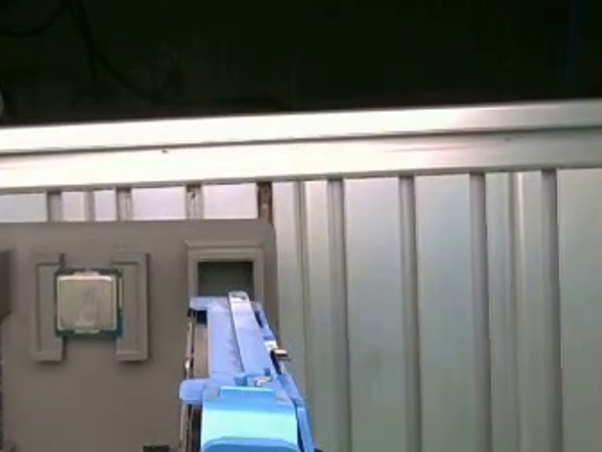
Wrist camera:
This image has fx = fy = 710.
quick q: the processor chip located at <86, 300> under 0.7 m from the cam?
Yep
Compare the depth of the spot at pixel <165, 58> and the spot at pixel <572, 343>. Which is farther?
spot at pixel <165, 58>
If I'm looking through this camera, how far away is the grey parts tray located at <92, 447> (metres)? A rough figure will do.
0.39
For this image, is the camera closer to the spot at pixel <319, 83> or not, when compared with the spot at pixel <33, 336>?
Nope
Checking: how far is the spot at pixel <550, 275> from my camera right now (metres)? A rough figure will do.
0.42
